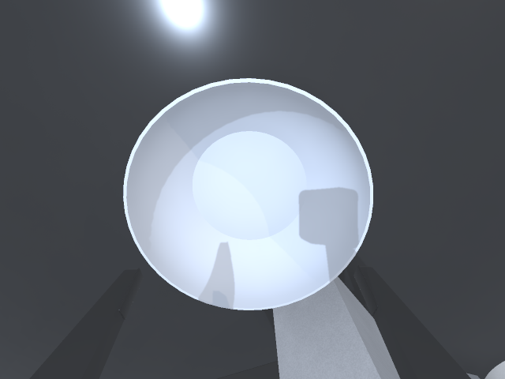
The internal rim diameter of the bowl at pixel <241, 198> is 0.154 metres.
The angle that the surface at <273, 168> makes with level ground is 0°.
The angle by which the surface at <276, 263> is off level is 52°.
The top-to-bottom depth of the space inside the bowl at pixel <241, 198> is 0.049 metres.
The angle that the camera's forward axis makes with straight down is 19°.
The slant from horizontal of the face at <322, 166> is 45°.
